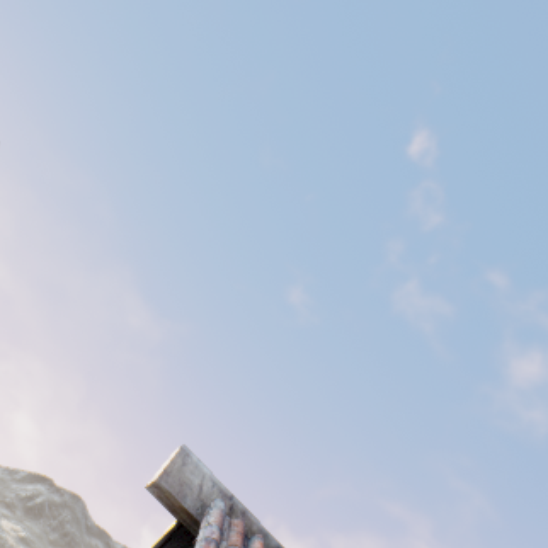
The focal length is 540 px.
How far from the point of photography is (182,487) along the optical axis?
393 centimetres

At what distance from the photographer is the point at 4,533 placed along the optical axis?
7539 cm

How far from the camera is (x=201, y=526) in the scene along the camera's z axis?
370cm

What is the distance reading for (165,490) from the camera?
3.86m

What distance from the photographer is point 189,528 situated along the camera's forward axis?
157 inches
